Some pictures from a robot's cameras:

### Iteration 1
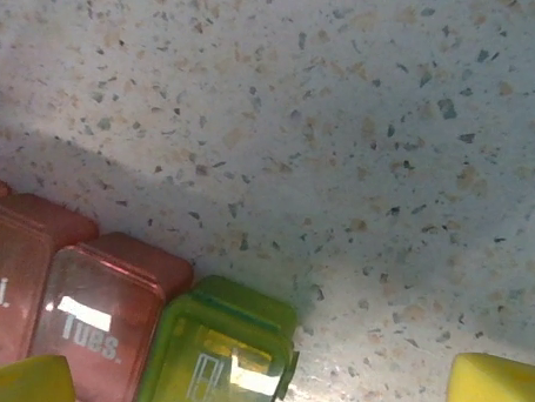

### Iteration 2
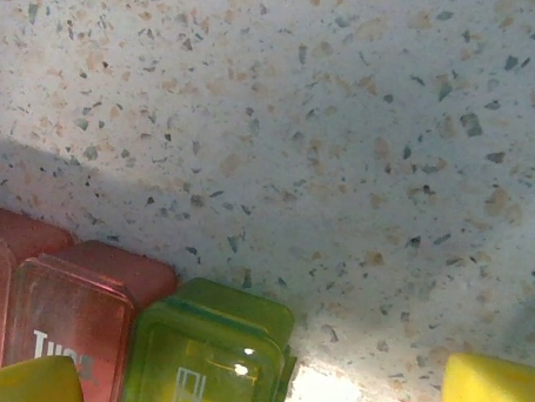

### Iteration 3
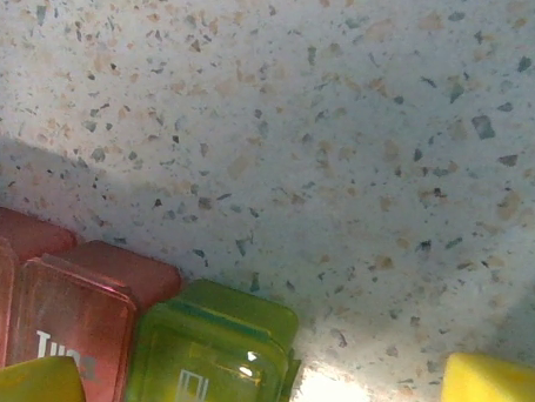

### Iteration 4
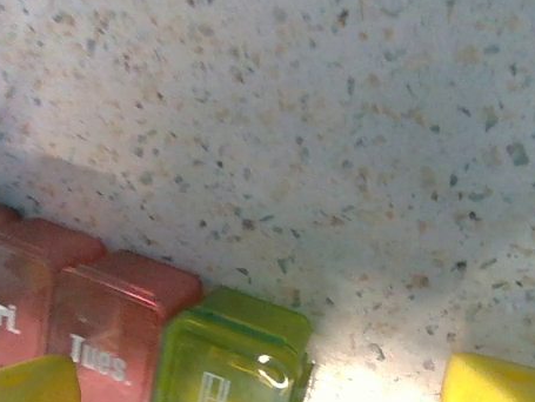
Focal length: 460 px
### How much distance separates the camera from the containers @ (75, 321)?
Approx. 100 millimetres

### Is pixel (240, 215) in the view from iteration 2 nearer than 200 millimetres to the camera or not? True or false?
True

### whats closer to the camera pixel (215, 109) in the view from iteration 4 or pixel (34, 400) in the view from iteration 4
Pixel (34, 400) in the view from iteration 4

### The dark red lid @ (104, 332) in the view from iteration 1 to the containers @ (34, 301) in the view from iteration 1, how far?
Approx. 18 millimetres

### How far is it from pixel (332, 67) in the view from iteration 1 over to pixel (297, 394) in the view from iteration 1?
Approx. 82 millimetres

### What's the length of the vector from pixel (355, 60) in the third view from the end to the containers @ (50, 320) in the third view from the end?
Approx. 80 millimetres

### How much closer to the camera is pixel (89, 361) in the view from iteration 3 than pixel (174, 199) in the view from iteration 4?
25 millimetres

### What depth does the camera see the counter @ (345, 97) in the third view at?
Approx. 93 millimetres

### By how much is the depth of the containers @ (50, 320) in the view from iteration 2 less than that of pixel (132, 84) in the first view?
25 millimetres

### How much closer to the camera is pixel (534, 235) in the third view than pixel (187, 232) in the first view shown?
31 millimetres

